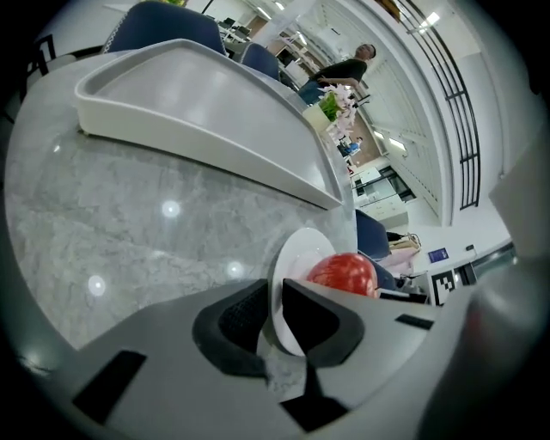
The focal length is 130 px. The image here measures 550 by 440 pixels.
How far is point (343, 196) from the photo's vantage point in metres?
0.418

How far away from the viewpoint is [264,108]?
0.630 feet

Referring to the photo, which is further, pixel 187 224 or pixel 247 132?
pixel 247 132

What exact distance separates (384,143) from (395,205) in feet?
10.012

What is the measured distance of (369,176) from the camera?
459.4 cm

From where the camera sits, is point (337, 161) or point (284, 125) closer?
point (284, 125)

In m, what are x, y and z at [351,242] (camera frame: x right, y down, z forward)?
(0.218, 0.067, 0.331)

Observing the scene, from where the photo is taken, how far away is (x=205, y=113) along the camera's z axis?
103 mm

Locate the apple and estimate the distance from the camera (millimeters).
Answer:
[341, 274], 116 millimeters

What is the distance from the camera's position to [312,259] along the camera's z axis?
158mm

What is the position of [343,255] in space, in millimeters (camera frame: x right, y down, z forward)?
(74, 40, 128)

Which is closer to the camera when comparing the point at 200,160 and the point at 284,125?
the point at 200,160

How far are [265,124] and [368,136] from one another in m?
6.342

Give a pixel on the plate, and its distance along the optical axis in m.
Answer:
[296,254], 0.144 m

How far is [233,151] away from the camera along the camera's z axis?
3.81 inches

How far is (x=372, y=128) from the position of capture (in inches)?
150.32

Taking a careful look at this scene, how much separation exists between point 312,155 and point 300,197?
0.150m

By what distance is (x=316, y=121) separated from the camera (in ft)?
1.329

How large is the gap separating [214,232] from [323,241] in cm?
15.1
